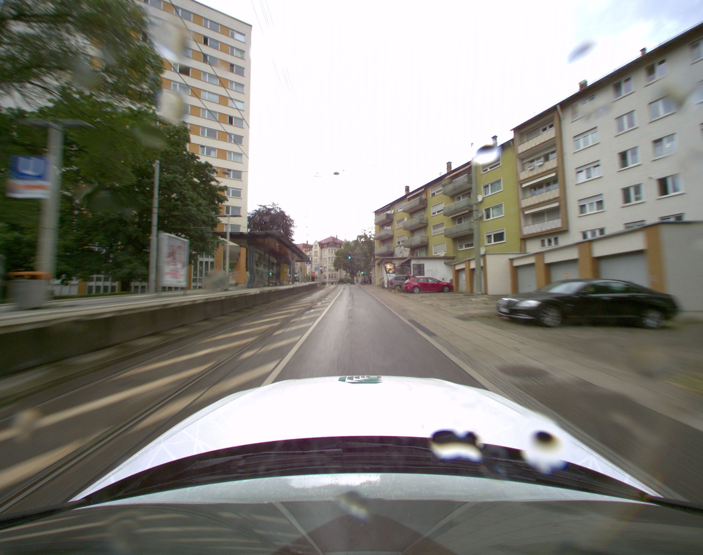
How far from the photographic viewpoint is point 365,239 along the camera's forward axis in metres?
58.8

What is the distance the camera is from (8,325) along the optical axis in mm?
3430

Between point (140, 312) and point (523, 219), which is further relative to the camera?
point (523, 219)

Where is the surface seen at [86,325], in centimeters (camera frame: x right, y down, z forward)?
(-525, 95, 511)

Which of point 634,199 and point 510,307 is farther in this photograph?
point 634,199

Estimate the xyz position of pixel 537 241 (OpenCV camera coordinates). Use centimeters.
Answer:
(1720, -327, 2492)

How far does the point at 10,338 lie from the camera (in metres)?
3.98

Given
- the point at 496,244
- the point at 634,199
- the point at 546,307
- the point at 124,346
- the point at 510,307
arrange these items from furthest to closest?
the point at 496,244 → the point at 634,199 → the point at 510,307 → the point at 546,307 → the point at 124,346

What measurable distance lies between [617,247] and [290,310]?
1517cm

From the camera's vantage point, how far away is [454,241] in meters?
33.5

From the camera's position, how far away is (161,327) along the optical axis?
7089mm

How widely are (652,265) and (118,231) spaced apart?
31148mm

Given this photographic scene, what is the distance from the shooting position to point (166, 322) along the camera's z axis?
728cm

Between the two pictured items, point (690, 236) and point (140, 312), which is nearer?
point (140, 312)

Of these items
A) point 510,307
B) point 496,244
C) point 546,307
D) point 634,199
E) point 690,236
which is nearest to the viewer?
point 546,307

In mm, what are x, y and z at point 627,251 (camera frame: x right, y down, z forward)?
(12006, -1083, 11639)

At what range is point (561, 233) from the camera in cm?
2324

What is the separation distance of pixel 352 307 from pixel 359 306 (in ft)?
1.88

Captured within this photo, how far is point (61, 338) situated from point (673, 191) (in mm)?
34035

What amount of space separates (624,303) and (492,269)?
12.3m

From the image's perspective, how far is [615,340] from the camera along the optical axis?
19.5 ft

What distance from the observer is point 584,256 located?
13.6m

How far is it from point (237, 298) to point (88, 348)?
677cm
